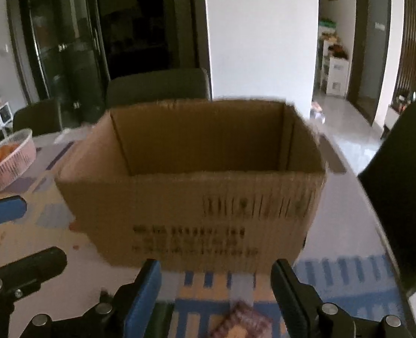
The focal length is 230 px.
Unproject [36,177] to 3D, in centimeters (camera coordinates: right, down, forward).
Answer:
(-43.5, 0.5, 47.3)

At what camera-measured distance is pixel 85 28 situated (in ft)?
4.10

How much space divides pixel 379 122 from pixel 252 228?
2.70 meters

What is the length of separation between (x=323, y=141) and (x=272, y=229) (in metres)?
0.38

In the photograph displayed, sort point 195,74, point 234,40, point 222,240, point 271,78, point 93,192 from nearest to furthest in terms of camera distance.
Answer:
1. point 93,192
2. point 222,240
3. point 195,74
4. point 234,40
5. point 271,78

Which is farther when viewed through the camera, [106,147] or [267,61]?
[267,61]

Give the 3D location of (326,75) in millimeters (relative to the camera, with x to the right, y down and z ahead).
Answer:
(1771, -1489, 3027)

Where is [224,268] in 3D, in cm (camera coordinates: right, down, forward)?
(1.8, 11.0, 24.0)

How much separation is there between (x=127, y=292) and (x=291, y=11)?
137.1 centimetres

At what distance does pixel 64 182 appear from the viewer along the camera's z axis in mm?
173

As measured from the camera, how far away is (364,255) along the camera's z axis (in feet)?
0.80

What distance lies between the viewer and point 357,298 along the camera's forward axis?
0.20 m

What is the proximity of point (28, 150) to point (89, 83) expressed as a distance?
48.32 inches

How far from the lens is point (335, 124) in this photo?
7.397ft

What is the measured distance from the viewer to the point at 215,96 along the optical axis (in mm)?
1355

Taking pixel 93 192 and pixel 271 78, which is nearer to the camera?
pixel 93 192

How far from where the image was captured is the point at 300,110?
52.33 inches

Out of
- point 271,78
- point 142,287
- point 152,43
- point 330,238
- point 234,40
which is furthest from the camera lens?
point 152,43

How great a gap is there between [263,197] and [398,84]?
2.52 metres

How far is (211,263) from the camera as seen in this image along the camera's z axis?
0.23m

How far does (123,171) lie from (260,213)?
22.8cm

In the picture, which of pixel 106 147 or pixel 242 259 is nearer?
pixel 242 259

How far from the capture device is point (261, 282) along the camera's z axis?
23.6cm
